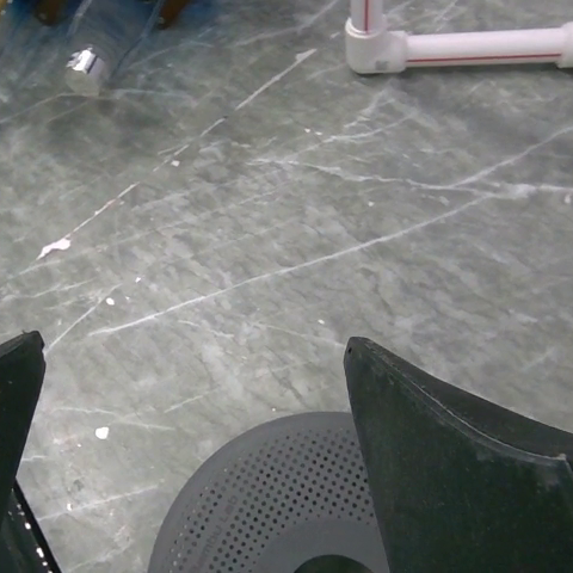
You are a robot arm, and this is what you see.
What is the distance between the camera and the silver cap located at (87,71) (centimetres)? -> 43.7 cm.
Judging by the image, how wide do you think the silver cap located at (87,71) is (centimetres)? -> 3.5 cm.
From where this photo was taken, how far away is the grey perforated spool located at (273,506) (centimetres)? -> 27.7 cm.
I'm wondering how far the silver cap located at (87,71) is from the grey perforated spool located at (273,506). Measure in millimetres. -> 367 mm.
